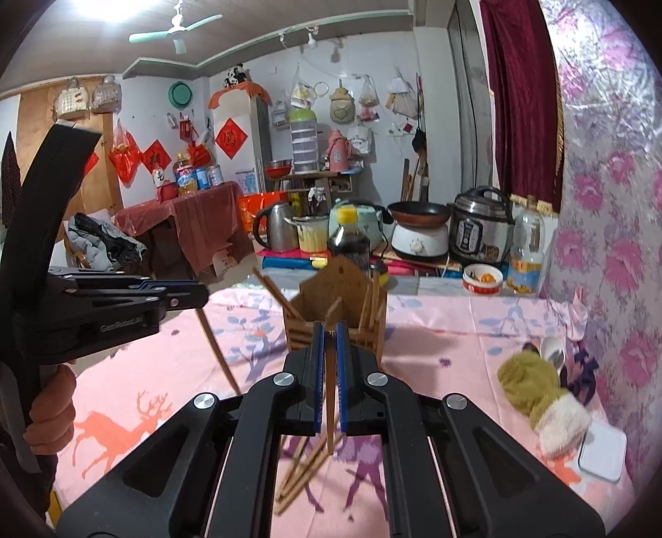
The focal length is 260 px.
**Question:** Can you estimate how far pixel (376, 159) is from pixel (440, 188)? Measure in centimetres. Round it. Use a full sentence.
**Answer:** The direct distance between pixel (440, 188) and pixel (376, 159) works out to 68 centimetres.

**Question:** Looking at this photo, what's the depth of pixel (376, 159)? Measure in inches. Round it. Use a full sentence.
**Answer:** The estimated depth of pixel (376, 159) from the camera is 90 inches.

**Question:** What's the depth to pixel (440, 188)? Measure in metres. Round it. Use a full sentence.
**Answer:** The z-distance from the camera to pixel (440, 188) is 2.06 metres.

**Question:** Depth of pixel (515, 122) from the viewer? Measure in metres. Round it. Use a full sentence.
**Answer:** Seen from the camera, pixel (515, 122) lies at a depth of 0.67 metres.

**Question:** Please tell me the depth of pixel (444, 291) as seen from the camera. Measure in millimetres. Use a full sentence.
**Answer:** Looking through the camera, pixel (444, 291) is about 688 millimetres away.

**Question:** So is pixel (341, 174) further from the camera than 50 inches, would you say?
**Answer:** yes

